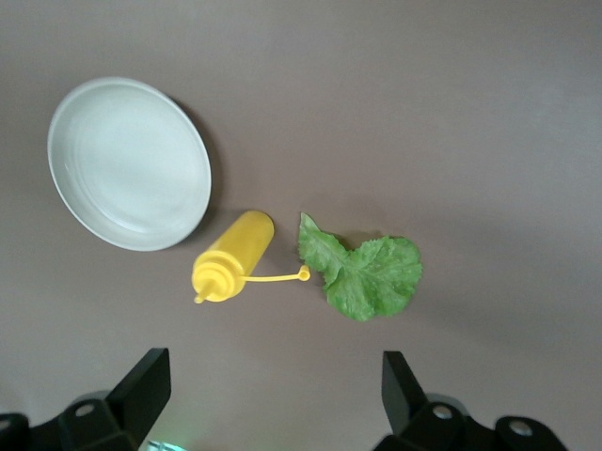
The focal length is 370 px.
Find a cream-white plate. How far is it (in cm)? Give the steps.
Position in the image: (128, 160)
Endpoints: (67, 95), (190, 231)
Size in the image = √((190 − 67)² + (231 − 95)²) = 183 px
Physical size ≈ 19.9 cm
Depth = focal length × physical size ÷ size in the image = 370 × 19.9 ÷ 183 = 40.2 cm
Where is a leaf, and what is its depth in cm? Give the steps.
Position in the image: (371, 281)
Endpoints: (304, 260), (415, 287)
Size in the image = √((415 − 304)² + (287 − 260)²) = 114 px
Physical size ≈ 14.1 cm
Depth = focal length × physical size ÷ size in the image = 370 × 14.1 ÷ 114 = 45.8 cm
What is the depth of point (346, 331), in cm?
48.5
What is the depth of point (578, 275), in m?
0.424
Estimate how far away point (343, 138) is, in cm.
40.3
